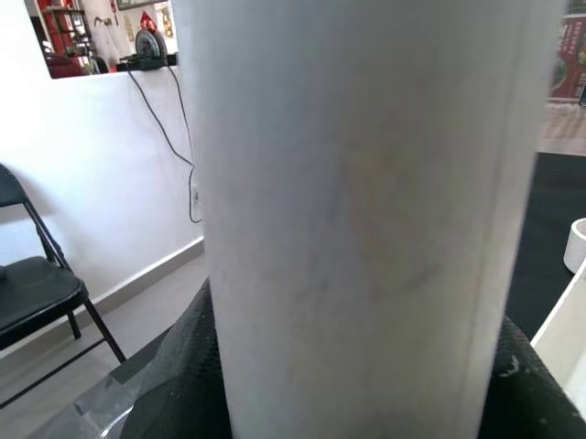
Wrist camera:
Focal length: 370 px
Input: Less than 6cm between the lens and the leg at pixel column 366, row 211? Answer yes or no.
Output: yes
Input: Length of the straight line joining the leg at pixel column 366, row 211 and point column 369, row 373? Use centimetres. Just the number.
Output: 2.7
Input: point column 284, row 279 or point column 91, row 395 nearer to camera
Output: point column 284, row 279
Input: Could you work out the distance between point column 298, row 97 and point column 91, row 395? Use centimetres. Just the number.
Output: 25.8
